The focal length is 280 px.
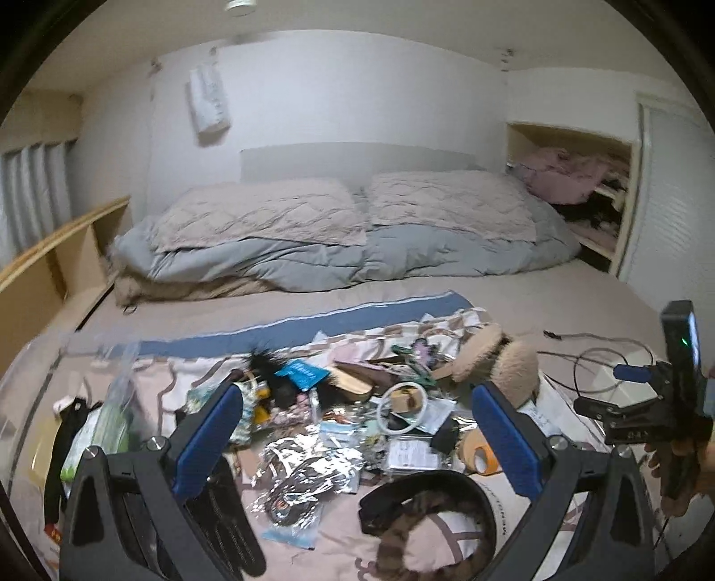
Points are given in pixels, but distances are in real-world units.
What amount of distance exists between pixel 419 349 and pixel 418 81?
44.76 inches

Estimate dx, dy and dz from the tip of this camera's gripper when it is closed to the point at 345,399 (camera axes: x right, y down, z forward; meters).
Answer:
(-0.012, 0.105, 0.282)

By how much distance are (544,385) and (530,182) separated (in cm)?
108.2

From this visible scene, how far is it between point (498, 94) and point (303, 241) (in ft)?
4.165

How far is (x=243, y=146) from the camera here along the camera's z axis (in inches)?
34.57

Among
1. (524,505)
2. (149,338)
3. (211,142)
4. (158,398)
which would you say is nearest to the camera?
(524,505)

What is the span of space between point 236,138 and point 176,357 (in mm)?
844

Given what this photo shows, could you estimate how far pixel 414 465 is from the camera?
0.292 metres

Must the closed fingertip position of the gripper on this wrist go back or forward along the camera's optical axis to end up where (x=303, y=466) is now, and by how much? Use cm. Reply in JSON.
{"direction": "forward", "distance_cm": 17.2}

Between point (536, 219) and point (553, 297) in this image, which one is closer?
point (553, 297)

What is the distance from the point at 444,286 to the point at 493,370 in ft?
1.457

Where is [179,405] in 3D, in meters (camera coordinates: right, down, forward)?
(-0.300, 0.168, 0.390)

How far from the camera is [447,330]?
21.65 inches

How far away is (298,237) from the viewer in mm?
727

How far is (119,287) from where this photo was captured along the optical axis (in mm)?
611

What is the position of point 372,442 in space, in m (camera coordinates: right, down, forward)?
(0.026, 0.174, 0.330)

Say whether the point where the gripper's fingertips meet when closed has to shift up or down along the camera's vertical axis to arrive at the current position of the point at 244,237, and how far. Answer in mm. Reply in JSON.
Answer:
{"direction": "up", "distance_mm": 226}

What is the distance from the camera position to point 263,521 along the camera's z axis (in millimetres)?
245

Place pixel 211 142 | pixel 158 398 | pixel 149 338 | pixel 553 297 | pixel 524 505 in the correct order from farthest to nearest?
pixel 211 142, pixel 553 297, pixel 149 338, pixel 158 398, pixel 524 505

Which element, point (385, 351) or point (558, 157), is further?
point (558, 157)

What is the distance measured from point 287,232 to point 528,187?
1.118m

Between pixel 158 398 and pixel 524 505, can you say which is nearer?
pixel 524 505

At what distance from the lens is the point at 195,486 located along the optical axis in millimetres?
64

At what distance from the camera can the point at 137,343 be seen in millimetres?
503

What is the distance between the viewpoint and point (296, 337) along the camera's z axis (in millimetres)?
554

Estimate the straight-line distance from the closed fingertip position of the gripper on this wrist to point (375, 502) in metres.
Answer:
0.226

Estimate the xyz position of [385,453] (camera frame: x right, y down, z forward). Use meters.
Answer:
(0.042, 0.184, 0.317)
